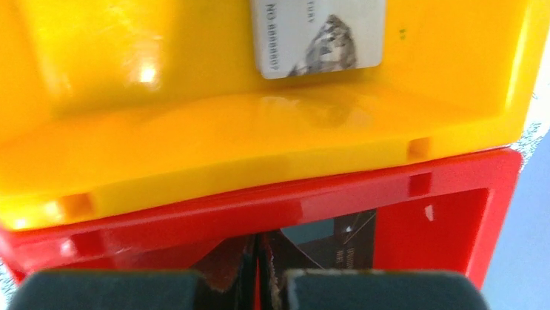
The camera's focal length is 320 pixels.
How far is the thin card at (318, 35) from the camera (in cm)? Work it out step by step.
True span ≈ 5.5 cm
Edges: (255, 35), (383, 35)
Apparent span = 383 − 255 = 128 px
Depth = focal length × true span ÷ apparent span = 320 × 5.5 ÷ 128 = 13.8 cm
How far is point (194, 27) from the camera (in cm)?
13.2
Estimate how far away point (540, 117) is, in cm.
19.3
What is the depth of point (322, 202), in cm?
8.7
